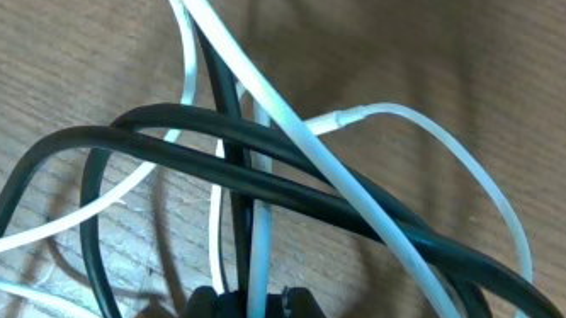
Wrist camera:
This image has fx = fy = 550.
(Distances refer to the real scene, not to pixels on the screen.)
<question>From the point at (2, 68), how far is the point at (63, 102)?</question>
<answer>~0.024 metres</answer>
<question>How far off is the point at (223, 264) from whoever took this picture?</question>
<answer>~0.187 metres</answer>
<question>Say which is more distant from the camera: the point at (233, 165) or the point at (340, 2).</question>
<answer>the point at (340, 2)</answer>
